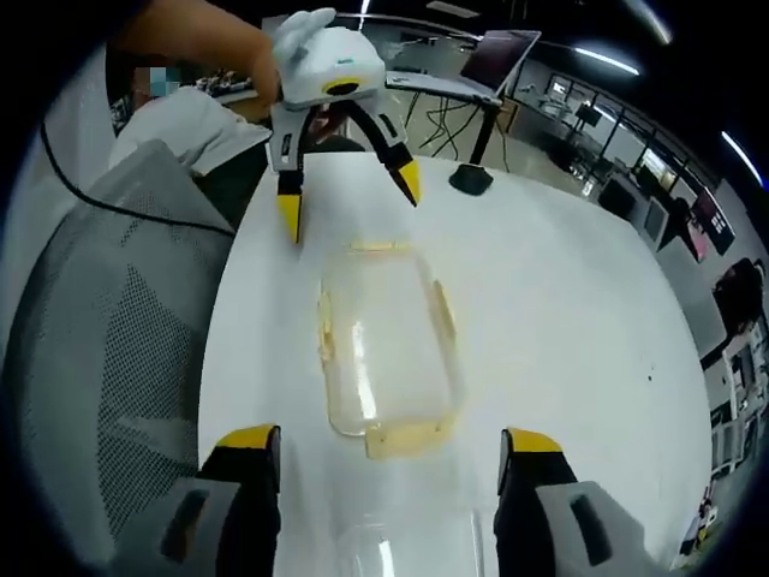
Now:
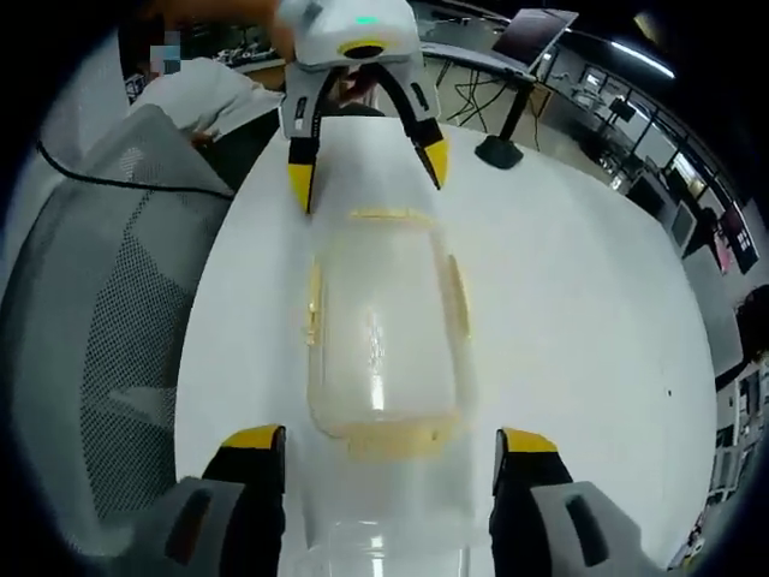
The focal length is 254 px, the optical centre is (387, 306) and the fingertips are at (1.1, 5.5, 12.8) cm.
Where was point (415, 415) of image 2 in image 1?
[415, 413]
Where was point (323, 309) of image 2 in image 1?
[333, 330]
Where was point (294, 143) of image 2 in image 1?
[282, 176]
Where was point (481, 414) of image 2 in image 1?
[473, 407]
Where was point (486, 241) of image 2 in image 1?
[463, 260]
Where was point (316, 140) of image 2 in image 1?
[301, 172]
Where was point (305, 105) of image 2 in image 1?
[290, 141]
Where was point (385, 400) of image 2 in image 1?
[388, 402]
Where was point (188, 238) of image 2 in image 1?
[194, 275]
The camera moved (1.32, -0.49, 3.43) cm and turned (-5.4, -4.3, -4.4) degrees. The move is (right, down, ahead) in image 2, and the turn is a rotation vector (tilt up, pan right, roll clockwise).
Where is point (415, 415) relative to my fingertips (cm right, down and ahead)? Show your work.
Match in image 1: (415, 413)
Lens distortion: small
Without the rotation = (415, 413) rotated by (5.4, 4.3, 4.4) degrees = (426, 389)
Disparity in y = 389 - 415 = -26 px
Pixels from centre = 389 - 306 = 83 px
Depth = (focal length × move down - pixels from centre × move ahead) / disparity = (254 × (-0.49) - 83 × 3.43) / (-26) = (-124.46 - 284.69) / (-26) = -409.15 / (-26) = 15.7 cm
Right of the camera ≈ 1.9 cm
Down from the camera ≈ 7.3 cm
Offset = (right, down, depth) - fingertips = (1.9, 7.3, 15.7) - (1.1, 5.5, 12.8) = (0.8, 1.8, 2.9) cm
Between the fingers? no
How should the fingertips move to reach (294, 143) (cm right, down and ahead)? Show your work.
Match in image 1: (282, 176)
Lens distortion: too large to triangulate
Depth ≈ 16.0 cm
Right of the camera ≈ -7.3 cm
Down from the camera ≈ -12.8 cm
Offset = (right, down, depth) - fingertips = (-7.3, -12.8, 16.0) - (1.1, 5.5, 12.8) = (-8.4, -18.3, 3.2) cm
Between the fingers? no
